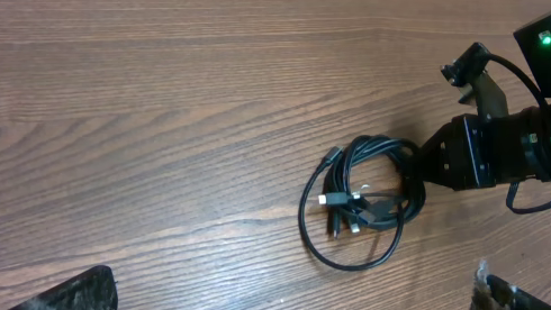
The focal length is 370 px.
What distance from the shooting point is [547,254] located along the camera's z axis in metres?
0.42

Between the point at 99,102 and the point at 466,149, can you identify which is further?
the point at 99,102

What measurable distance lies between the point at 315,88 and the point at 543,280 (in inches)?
13.83

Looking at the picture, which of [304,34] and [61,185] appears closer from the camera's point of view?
[61,185]

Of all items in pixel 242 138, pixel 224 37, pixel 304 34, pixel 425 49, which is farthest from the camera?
pixel 425 49

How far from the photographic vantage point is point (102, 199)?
31.7 cm

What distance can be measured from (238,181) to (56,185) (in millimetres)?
152

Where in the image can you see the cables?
(355, 209)

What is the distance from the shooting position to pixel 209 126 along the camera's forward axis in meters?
0.38

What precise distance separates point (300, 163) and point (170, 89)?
0.15m

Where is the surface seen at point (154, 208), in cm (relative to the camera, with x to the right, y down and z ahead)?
(-10.5, 4.7, 32.5)

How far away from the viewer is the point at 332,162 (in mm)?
395

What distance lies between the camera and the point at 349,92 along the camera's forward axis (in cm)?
44.8

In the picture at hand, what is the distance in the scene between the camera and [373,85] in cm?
46.6

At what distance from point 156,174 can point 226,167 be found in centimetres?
6.4

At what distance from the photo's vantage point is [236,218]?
1.117 feet

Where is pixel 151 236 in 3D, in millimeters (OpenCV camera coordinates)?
(-104, 69, 314)

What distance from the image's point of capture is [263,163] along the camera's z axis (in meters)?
0.37
